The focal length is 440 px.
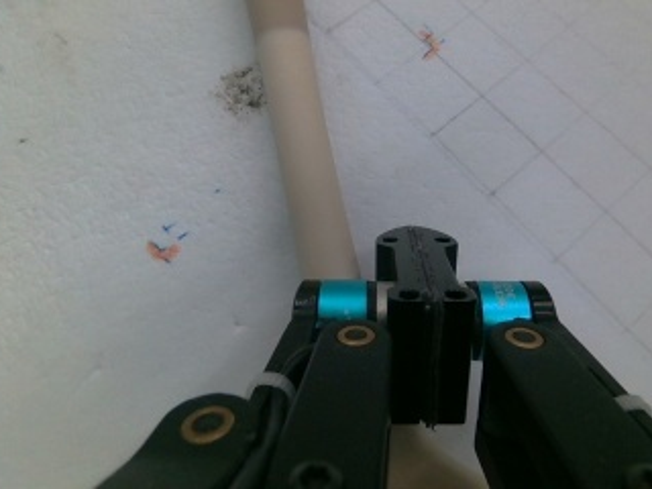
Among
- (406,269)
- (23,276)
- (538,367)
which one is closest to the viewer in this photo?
(538,367)

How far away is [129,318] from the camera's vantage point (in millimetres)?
118

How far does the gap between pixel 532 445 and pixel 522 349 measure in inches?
0.59

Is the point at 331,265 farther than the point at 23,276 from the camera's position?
No

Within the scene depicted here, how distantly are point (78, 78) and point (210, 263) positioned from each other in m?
0.074

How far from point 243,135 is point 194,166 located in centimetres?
1.6

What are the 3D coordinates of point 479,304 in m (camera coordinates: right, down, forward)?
(0.027, 0.010, 0.075)

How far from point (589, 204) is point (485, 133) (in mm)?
35

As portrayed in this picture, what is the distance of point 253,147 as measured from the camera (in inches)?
5.06

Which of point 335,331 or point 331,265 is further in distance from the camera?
point 331,265

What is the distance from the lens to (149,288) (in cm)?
11.9

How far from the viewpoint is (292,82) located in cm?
13.3

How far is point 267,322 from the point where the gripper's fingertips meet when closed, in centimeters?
3.7

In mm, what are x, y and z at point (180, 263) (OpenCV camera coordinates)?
(-38, 5, 121)

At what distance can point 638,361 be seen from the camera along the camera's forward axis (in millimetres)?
103

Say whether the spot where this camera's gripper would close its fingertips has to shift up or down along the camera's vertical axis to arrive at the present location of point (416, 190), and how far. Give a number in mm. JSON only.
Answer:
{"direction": "up", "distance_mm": 22}

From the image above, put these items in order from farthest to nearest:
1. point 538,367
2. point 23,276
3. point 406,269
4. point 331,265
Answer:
point 23,276
point 331,265
point 406,269
point 538,367

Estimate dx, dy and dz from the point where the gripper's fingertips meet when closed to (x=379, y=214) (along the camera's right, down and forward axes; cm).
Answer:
(-0.6, -1.6, 0.7)

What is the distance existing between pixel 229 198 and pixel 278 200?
1.4 cm

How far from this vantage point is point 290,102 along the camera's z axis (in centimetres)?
13.1

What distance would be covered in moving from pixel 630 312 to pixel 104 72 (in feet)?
0.539

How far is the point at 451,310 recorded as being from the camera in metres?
0.071

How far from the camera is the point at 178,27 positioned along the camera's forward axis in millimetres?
143

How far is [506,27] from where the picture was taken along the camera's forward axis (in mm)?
133

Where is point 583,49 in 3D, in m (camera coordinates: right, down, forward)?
(0.079, -0.060, 0.128)

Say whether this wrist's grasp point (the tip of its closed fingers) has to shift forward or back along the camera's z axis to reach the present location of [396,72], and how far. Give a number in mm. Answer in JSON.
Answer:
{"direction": "forward", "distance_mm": 20}

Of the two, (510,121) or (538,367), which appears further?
(510,121)
